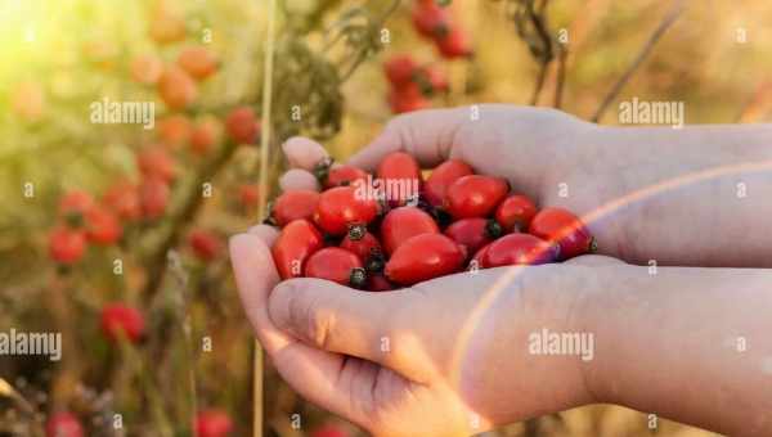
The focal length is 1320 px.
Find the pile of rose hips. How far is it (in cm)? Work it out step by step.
Location: (414, 226)
Edges: (268, 221), (584, 226)
Size in the image = √((584 − 268)² + (226 − 221)²) = 316 px
Real size ≈ 8.9 cm
Depth = focal length × real size / size in the image = 1320 × 8.9 / 316 = 37.2 cm
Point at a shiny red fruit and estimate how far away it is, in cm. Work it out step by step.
Location: (519, 251)
Edges: (483, 255), (557, 249)
Size in the image = √((557 − 483)² + (255 − 249)²) = 74 px
Real size ≈ 2.0 cm
Depth = focal length × real size / size in the image = 1320 × 2.0 / 74 = 35.7 cm
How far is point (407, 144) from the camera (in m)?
0.417
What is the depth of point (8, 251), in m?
0.432
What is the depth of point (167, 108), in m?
0.428
